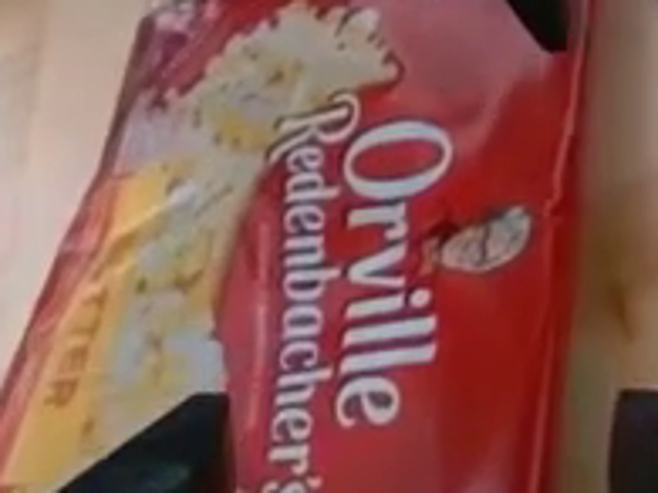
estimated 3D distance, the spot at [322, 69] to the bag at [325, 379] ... 6 cm.
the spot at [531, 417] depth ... 14 cm.
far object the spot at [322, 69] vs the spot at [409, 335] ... The spot at [322, 69].
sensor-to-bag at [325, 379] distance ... 15 cm.
